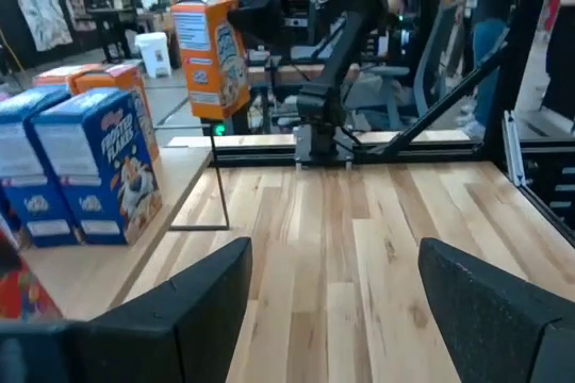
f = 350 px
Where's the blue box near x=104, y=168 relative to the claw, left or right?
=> Left.
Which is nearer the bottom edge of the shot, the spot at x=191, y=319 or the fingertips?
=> The spot at x=191, y=319.
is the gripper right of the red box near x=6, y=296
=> Yep.
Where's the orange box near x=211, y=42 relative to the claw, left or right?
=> Left.
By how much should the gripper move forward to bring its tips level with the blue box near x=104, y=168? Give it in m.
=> 0.169m.
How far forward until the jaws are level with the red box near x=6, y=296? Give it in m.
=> 0.066m.
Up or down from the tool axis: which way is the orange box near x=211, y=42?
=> Up.
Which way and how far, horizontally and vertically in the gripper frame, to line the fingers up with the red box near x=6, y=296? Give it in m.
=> Left by 0.182m and down by 0.065m.
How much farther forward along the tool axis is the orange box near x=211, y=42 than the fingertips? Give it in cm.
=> 29.5cm.
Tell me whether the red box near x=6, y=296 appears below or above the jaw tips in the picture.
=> Below.
